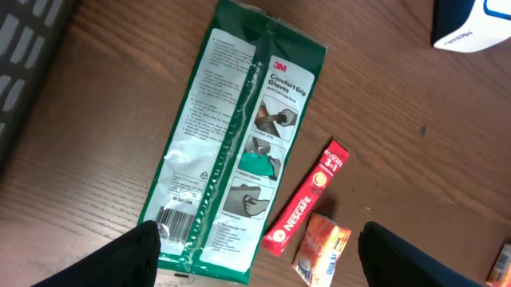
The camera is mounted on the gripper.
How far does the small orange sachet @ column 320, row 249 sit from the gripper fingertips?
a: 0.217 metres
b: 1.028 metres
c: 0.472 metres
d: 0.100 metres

a

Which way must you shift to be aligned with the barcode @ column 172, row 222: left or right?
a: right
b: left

b

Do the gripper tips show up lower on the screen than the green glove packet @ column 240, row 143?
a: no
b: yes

b

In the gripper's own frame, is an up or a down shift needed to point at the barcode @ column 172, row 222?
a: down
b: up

a

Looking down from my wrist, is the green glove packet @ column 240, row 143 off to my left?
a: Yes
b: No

a

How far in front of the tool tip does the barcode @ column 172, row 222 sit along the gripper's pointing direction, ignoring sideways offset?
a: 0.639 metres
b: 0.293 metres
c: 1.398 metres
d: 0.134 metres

d

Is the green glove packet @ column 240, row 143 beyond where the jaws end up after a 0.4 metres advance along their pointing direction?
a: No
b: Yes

a

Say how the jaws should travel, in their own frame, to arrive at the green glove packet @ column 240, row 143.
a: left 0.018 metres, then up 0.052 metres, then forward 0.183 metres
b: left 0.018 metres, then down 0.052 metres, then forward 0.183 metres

b

